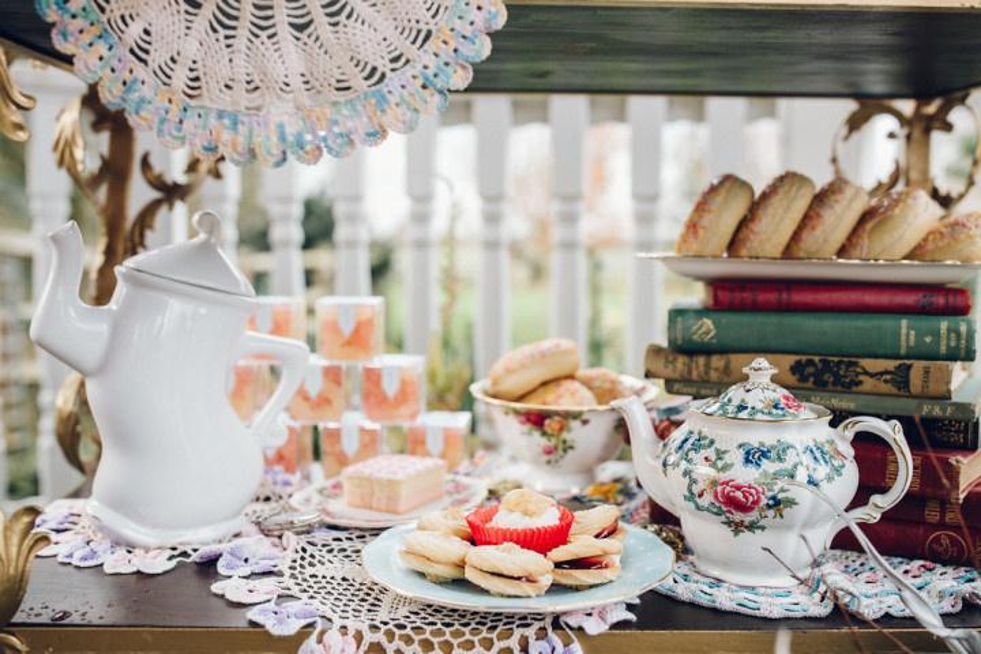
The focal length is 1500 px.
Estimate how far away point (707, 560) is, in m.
0.962
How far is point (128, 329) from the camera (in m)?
0.987
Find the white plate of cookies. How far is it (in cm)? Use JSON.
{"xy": [515, 566], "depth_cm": 89.2}
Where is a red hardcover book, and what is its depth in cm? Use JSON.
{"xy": [837, 299], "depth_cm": 106.2}
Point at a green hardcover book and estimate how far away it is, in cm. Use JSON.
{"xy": [820, 334], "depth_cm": 104.8}
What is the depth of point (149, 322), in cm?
98.6
